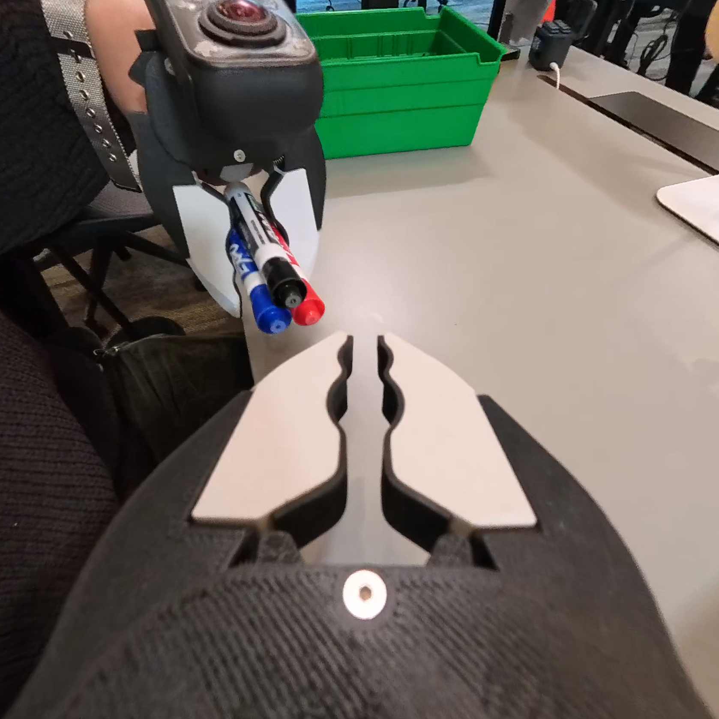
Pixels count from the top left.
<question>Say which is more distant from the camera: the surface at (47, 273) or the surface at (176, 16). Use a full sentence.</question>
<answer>Seen from the camera, of the surface at (47, 273) and the surface at (176, 16) the further one is the surface at (47, 273).</answer>
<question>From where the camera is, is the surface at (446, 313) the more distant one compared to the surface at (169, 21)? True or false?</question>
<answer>true</answer>
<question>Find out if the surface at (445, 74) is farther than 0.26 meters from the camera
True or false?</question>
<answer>true</answer>
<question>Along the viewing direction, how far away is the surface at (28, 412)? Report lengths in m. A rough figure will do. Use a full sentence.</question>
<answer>Looking through the camera, the surface at (28, 412) is about 0.20 meters away.</answer>
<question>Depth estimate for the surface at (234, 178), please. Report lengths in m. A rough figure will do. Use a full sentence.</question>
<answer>Seen from the camera, the surface at (234, 178) lies at a depth of 0.22 meters.</answer>
